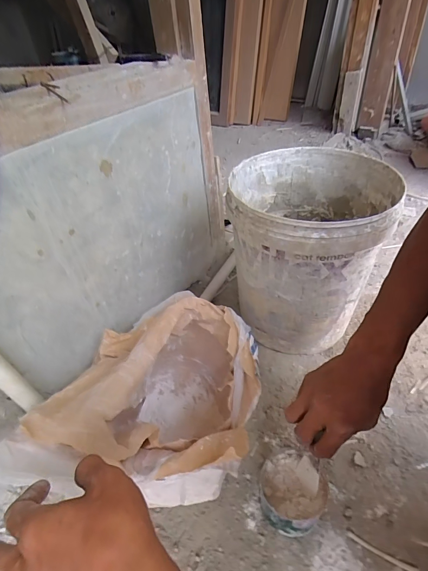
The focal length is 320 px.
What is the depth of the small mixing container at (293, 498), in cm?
50.5
